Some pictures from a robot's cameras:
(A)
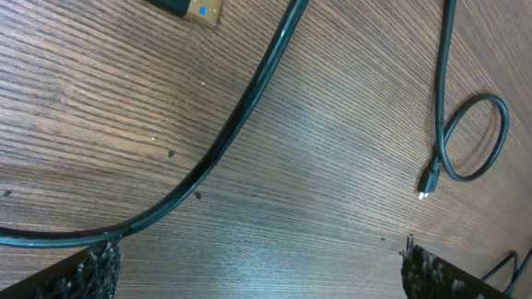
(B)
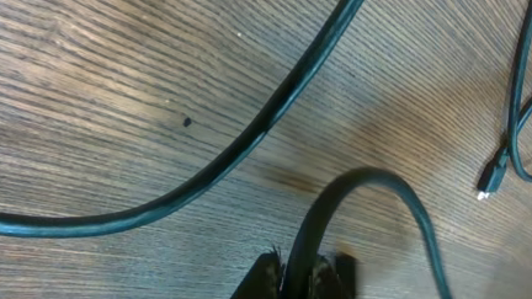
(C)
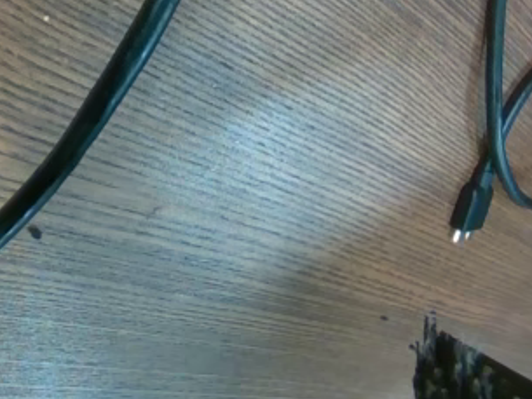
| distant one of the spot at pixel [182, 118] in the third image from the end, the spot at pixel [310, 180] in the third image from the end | spot at pixel [310, 180] in the third image from the end |
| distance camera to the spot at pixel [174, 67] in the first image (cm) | 12.5 |
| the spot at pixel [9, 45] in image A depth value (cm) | 9.8 |
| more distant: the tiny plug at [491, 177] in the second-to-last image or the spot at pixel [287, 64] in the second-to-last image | tiny plug at [491, 177] in the second-to-last image |
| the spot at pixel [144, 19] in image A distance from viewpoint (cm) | 11.3 |
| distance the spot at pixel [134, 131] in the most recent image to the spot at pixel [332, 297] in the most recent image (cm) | 12.8 |
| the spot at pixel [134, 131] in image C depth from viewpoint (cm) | 15.1 |
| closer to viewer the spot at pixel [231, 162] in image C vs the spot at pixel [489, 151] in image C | spot at pixel [231, 162] in image C |
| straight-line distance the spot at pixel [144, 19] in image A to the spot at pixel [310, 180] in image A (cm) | 12.7 |
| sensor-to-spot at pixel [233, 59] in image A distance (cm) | 13.6 |
